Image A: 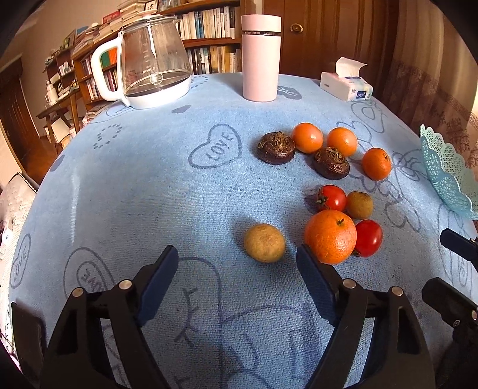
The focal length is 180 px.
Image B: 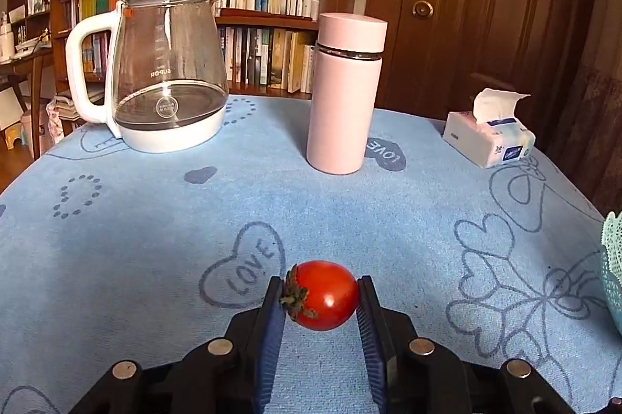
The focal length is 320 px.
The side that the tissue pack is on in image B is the right.
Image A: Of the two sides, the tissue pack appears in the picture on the right.
